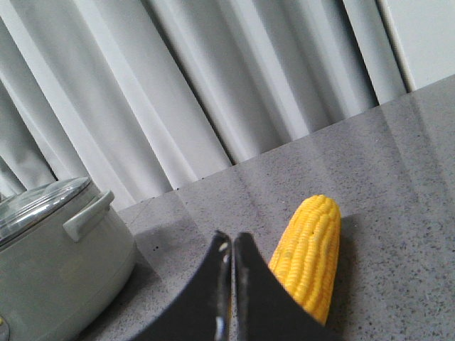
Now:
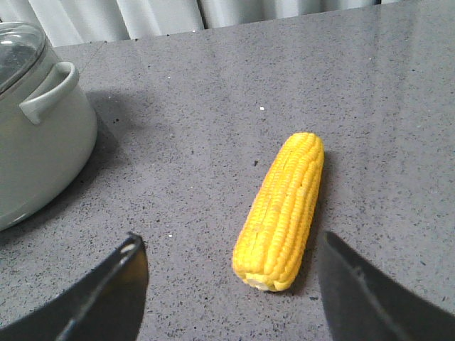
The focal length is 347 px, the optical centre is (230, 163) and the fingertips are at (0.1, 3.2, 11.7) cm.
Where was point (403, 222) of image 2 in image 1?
[440, 252]
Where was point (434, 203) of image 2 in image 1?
out of view
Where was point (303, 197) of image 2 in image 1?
[317, 242]
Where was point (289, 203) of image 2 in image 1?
[302, 248]
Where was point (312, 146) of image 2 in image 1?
[322, 203]
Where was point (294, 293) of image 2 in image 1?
out of view
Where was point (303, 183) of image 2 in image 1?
[316, 231]
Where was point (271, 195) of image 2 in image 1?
[283, 246]
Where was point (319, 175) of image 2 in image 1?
[335, 226]
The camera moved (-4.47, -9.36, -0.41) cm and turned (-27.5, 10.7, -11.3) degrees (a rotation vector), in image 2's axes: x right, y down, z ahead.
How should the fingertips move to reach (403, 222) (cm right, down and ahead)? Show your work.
Match in image 1: (440, 252)
Lens distortion: small
Without the rotation = (440, 252) rotated by (27.5, -10.7, 11.3) degrees = (352, 112)
Parallax in y = 112 − 222 = -110 px
Pixels from centre = 112 − 163 = -51 px
Depth = (focal length × move down − pixels from centre × move ahead) / parallax = (347 × (-9.36) − (-51) × (-0.41)) / (-110) = (-3247.92 − 20.91) / (-110) = -3268.83 / (-110) = 29.7 cm
Right of the camera = (x − centre x) × depth / focal length = (403 − 230) × 29.7 / 347 = 14.8 cm
Down from the camera = (y − centre y) × depth / focal length = (222 − 163) × 29.7 / 347 = 5.0 cm
From the fingertips = (right, down, depth) − fingertips = (14.8, 5.0, 29.7) − (0.1, 3.2, 11.7) = (14.7, 1.8, 18.0) cm
Is that point where the fingertips would close? no
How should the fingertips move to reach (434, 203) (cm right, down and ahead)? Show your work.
Match in image 1: out of view, so can't triangulate
Depth ≈ 30.2 cm
Right of the camera ≈ 17.6 cm
Down from the camera ≈ 3.5 cm
From the fingertips = (right, down, depth) − fingertips = (17.6, 3.5, 30.2) − (0.1, 3.2, 11.7) = (17.5, 0.3, 18.5) cm
Is that point where the fingertips would close? no
